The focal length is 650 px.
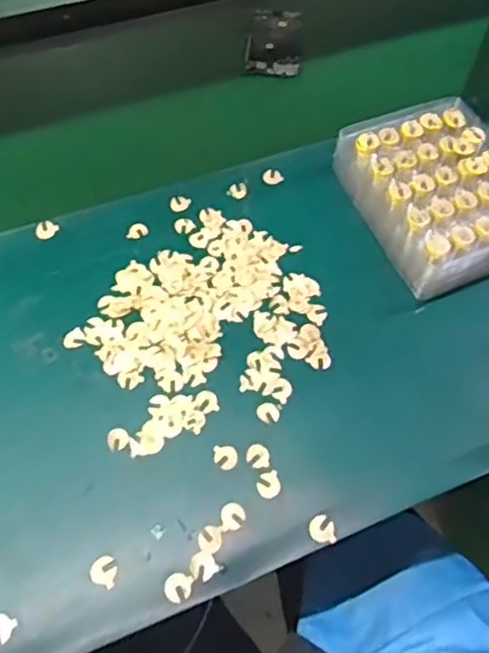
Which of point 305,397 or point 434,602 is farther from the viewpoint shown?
point 434,602

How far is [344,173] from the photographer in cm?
63.4

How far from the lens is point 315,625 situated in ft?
2.12

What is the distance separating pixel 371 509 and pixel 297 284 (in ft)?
0.65

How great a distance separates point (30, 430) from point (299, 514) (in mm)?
222

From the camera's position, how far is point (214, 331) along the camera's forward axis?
58.4 centimetres

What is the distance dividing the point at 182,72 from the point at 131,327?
0.50 meters

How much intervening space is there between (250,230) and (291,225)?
1.61 inches

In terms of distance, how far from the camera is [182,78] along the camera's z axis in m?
0.92

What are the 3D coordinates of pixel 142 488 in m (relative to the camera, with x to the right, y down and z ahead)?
(-0.077, 0.119, 0.529)

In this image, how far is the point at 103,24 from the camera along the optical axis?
84.7 centimetres

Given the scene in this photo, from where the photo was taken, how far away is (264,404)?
0.56 metres

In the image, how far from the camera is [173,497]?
0.53m

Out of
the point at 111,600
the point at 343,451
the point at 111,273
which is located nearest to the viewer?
the point at 111,600

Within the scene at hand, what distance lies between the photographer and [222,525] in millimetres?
517

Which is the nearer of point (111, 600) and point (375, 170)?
point (111, 600)

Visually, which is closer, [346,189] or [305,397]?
[305,397]

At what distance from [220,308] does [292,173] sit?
0.584ft

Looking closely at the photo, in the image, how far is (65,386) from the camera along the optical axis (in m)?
0.56

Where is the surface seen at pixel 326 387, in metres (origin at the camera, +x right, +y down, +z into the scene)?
(0.069, 0.048, 0.569)

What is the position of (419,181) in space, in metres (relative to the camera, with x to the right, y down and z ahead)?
(0.163, -0.135, 0.592)

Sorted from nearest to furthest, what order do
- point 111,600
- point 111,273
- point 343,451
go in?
1. point 111,600
2. point 343,451
3. point 111,273

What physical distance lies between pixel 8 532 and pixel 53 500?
1.43 inches
